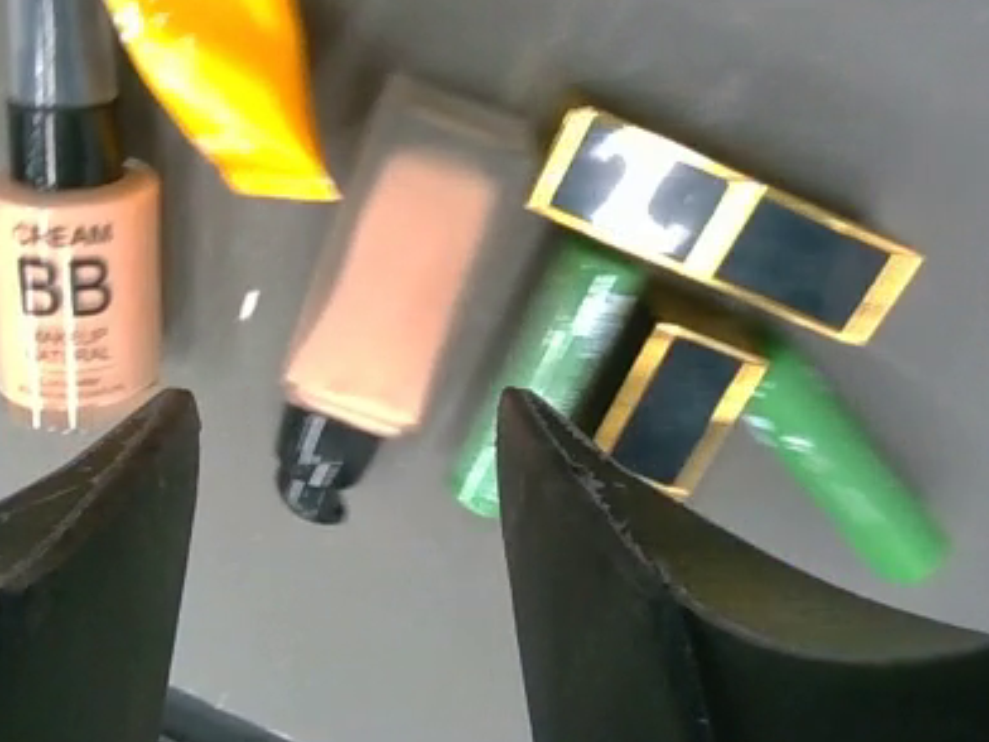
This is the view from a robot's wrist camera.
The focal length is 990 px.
If the aim is to nudge the tan bottle seen at 397,268 so it ends up nearer the BB bottle seen at 69,278, should the gripper contact the tan bottle seen at 397,268 on its right or left side from the camera's perspective?
Answer:
Right.
Does nudging the BB bottle seen at 69,278 toward the right edge of the picture mean closing in on the tan bottle seen at 397,268 sideways?
Answer:
Yes.
